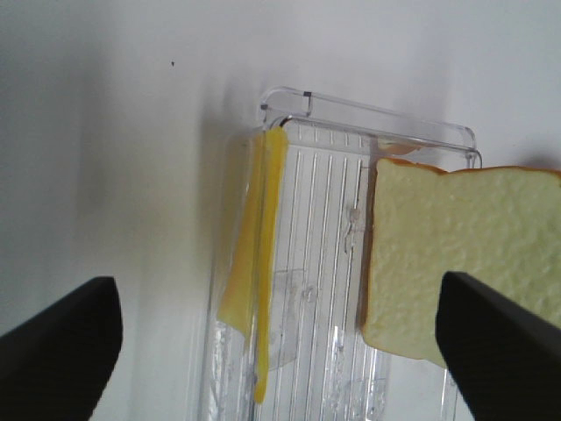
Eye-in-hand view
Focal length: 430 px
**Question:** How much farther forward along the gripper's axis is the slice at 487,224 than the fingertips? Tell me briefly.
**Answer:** 84 mm ahead.

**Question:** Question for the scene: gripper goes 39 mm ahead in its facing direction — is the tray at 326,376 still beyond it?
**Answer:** Yes

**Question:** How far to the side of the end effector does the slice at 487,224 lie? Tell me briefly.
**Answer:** Roughly 100 mm right.

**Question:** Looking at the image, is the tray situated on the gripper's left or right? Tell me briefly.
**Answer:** I'd say right.

